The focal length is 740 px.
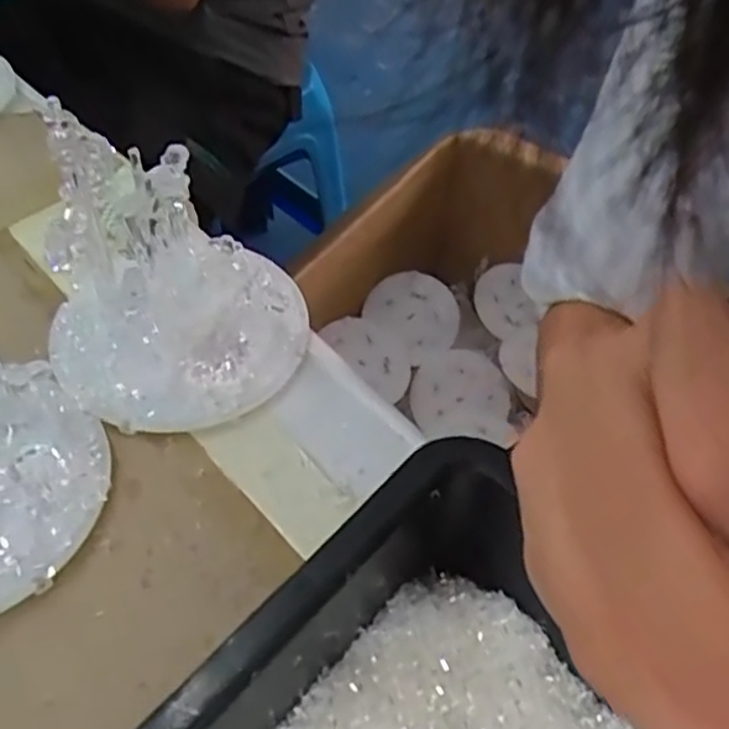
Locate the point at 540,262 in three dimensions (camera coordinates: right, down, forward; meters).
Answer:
(0.099, -0.058, 0.415)

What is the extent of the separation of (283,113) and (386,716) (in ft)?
2.500

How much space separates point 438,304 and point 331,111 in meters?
0.312

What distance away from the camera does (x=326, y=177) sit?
115.5 centimetres

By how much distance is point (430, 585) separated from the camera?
0.939ft

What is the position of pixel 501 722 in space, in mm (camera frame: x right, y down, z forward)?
(48, 126, 260)

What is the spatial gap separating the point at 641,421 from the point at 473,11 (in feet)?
7.361

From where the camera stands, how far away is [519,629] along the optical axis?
266mm

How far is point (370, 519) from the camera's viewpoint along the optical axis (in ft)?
0.754

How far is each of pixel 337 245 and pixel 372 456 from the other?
1.762ft

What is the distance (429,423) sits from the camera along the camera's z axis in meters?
0.941

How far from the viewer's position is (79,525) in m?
0.316

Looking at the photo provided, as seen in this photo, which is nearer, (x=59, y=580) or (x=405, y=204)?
(x=59, y=580)

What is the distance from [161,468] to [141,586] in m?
0.056

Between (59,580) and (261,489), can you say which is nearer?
(59,580)

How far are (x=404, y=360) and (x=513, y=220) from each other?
1.096 ft

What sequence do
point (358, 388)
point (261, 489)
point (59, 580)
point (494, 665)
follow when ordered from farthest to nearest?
1. point (358, 388)
2. point (261, 489)
3. point (59, 580)
4. point (494, 665)

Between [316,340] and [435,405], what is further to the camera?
[435,405]

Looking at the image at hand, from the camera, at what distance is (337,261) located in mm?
879

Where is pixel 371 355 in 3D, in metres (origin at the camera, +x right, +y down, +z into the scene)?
(0.009, -0.012, 0.951)

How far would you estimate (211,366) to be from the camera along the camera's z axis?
1.187 ft

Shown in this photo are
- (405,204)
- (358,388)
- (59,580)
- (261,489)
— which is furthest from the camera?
(405,204)

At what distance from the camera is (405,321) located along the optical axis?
98.9 cm
